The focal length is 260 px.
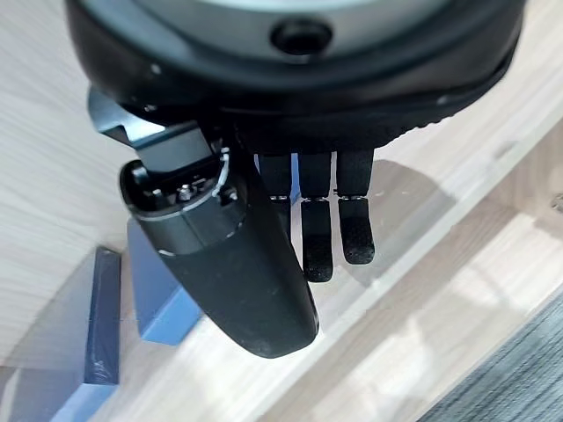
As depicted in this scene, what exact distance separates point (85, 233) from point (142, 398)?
0.27m

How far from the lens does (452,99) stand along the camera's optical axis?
6.1 cm

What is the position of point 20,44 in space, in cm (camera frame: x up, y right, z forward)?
(18.1, -26.9, 27.2)

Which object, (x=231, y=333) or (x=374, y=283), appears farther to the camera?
(x=374, y=283)

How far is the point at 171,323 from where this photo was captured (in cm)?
23.0

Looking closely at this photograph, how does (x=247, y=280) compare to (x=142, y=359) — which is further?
(x=142, y=359)

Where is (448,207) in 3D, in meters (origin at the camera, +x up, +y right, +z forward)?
(0.007, 0.095, 0.151)

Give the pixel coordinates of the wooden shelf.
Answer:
(422, 290)

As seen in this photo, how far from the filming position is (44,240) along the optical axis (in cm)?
37.9

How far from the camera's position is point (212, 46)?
0.04 metres

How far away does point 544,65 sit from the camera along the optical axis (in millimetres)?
153

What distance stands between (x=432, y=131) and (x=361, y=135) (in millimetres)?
139

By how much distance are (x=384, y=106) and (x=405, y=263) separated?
12.1 centimetres

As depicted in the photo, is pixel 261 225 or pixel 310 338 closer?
pixel 261 225

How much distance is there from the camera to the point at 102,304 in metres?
0.34

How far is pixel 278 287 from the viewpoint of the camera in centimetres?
7.2

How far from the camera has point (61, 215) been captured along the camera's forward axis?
37.2 cm

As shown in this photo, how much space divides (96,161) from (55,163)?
45mm
